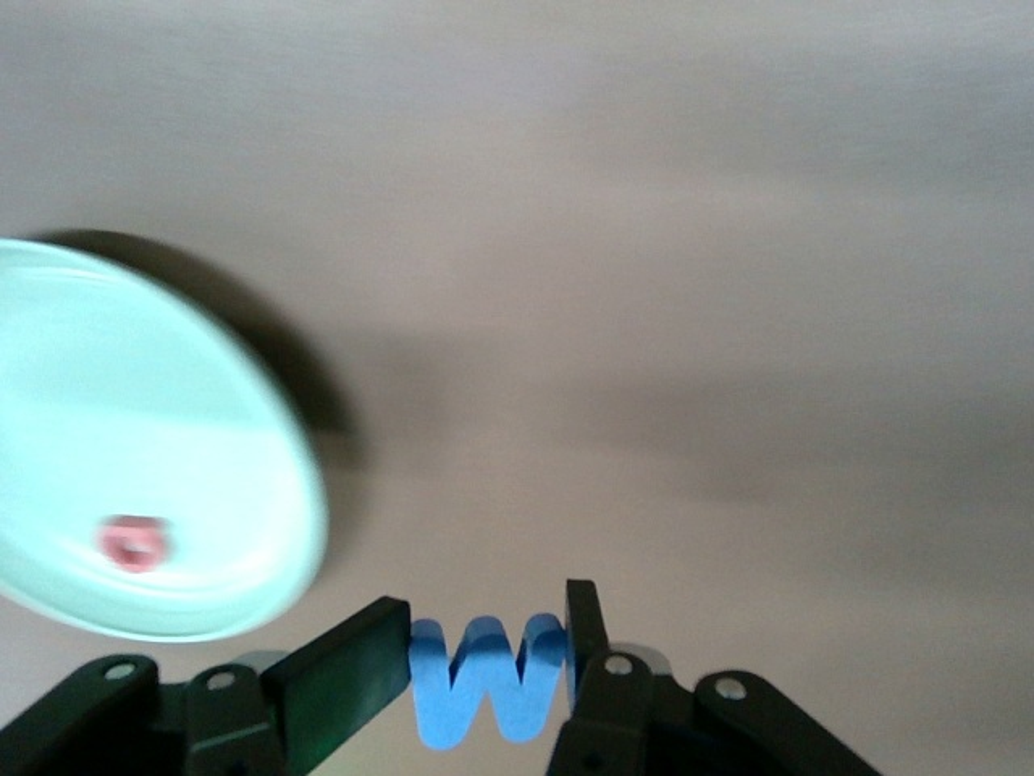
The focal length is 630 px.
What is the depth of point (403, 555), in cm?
30.2
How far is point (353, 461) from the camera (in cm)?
27.9
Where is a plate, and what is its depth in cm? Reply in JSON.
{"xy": [131, 388], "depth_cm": 26.9}
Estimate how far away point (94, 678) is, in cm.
10.5
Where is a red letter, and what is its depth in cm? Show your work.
Pixel: (134, 544)
Endpoints: (99, 544), (167, 544)
Apparent size = 167 - 99 = 68 px
Real size ≈ 3.5 cm
Depth = focal length * real size / apparent size = 630 * 3.5 / 68 = 32.4 cm
